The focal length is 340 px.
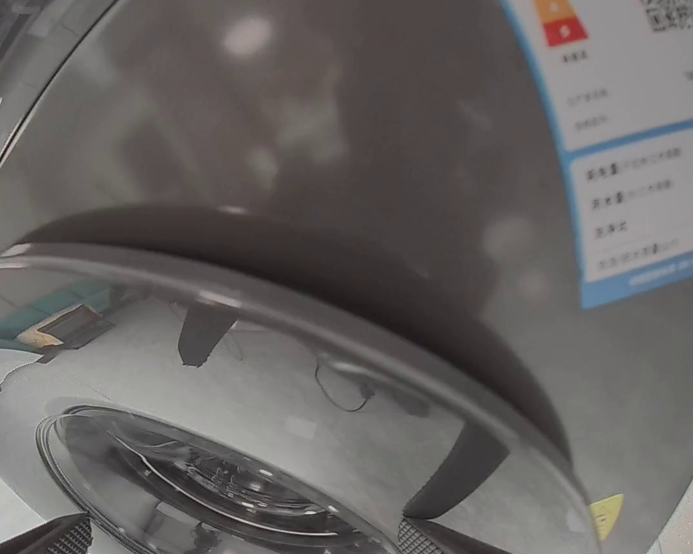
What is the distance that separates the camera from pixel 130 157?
77 millimetres

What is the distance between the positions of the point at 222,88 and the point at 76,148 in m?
0.047

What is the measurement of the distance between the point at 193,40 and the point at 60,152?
0.052 m

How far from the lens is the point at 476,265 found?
0.084m

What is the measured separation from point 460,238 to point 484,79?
35 millimetres

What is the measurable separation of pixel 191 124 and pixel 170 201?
2.1 cm

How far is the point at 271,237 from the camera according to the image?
0.278 ft

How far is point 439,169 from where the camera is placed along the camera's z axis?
0.251ft

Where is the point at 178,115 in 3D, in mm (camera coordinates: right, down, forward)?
(-38, -42, 73)

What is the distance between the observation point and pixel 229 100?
0.072m

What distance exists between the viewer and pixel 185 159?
77 mm

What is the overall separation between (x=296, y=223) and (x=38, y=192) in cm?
8.6

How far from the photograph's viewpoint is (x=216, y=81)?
70 millimetres

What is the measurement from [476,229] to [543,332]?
0.034 meters

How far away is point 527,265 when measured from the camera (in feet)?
0.271

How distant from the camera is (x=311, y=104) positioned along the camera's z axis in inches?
2.86

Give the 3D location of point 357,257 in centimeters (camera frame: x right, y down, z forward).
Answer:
(0.3, -0.5, 8.5)

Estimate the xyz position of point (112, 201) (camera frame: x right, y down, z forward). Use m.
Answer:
(-0.064, -0.025, 0.082)
